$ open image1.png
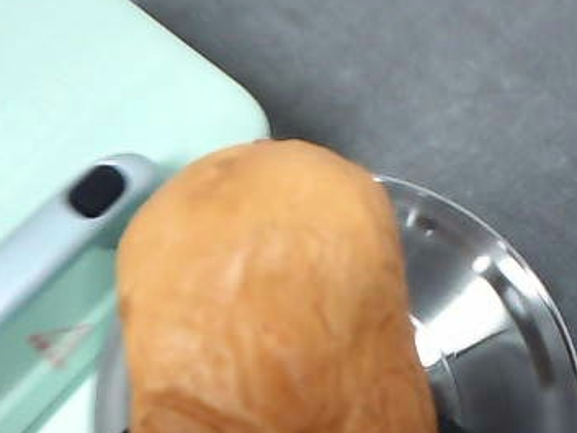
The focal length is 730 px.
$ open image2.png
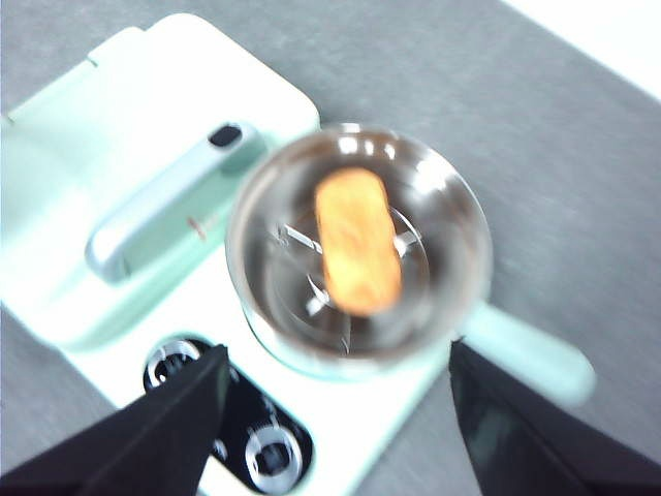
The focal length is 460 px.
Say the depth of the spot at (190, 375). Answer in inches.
4.0 inches

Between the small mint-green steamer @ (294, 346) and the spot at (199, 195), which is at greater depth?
the spot at (199, 195)

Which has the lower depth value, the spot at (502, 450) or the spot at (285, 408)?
the spot at (502, 450)

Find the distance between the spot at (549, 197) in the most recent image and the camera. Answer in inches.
18.0 inches

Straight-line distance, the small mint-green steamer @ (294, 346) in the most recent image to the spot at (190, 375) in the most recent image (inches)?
5.6 inches

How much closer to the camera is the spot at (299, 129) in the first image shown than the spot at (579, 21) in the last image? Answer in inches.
3.6 inches

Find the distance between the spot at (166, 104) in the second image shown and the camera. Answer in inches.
13.8 inches

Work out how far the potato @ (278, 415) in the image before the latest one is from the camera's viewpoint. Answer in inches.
3.7 inches

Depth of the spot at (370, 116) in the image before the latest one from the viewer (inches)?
16.8 inches

